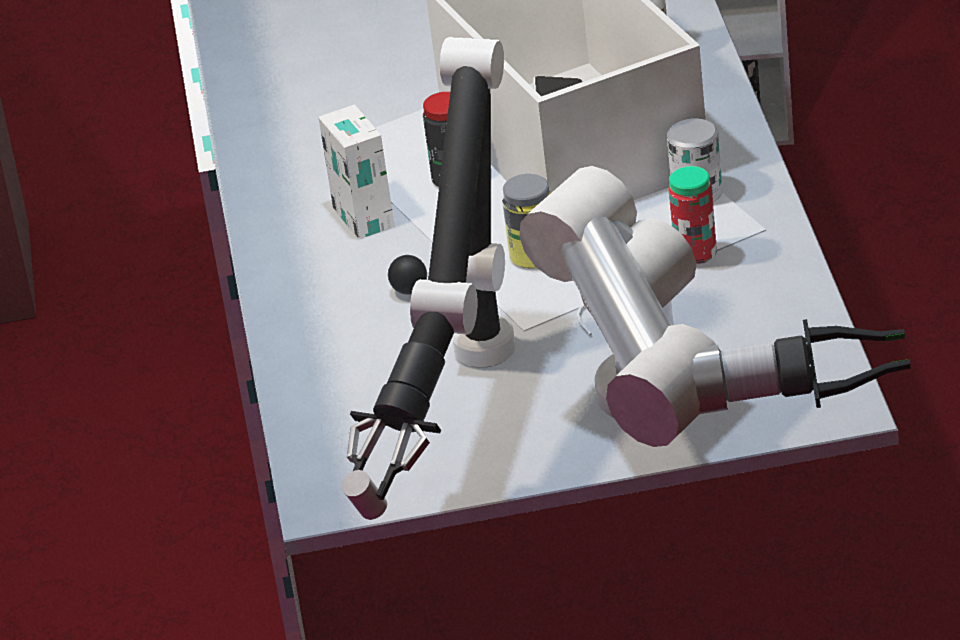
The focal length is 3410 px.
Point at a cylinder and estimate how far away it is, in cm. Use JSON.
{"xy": [363, 495], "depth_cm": 422.8}
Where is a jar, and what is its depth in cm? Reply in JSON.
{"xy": [693, 210], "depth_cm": 477.7}
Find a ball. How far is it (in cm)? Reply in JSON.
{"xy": [406, 273], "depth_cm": 482.2}
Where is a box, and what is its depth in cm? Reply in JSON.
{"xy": [356, 171], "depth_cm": 492.0}
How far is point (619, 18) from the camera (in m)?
5.116
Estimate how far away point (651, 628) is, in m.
5.557
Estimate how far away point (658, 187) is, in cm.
499.5
